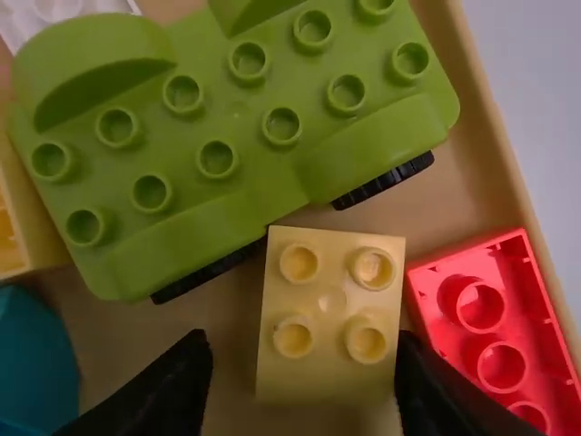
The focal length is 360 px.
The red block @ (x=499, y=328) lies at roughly 90 mm from the camera.
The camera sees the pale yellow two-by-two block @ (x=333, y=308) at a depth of 81 mm.
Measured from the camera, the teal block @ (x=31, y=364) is 85 mm away.
